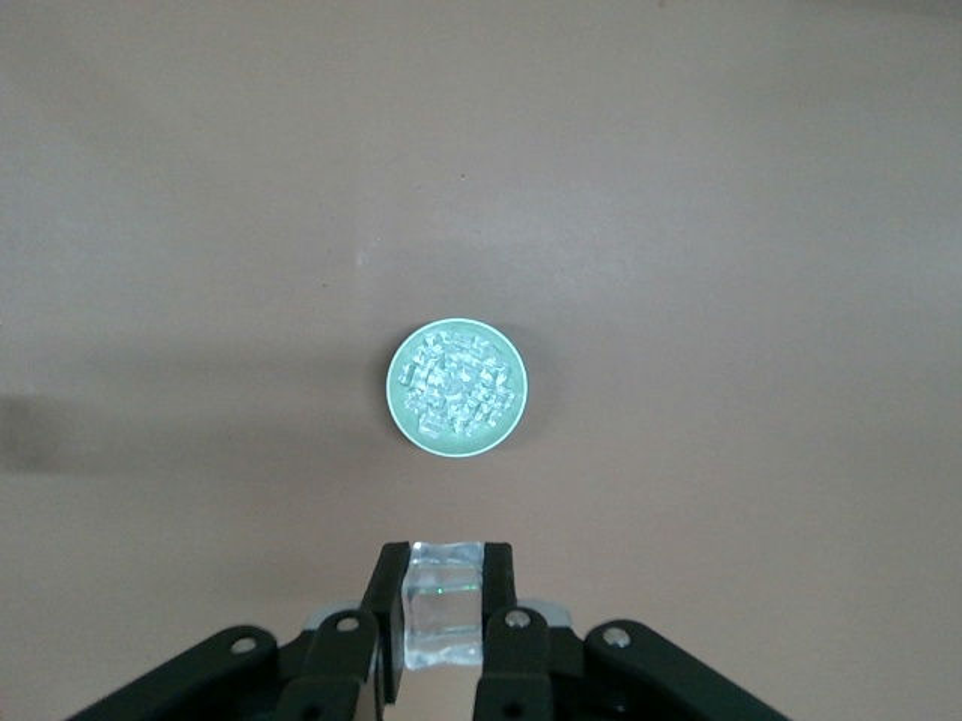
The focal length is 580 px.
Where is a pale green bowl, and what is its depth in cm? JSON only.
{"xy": [397, 394], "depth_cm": 57.2}
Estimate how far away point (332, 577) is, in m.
0.627
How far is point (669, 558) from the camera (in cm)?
64.9
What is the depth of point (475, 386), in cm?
58.8
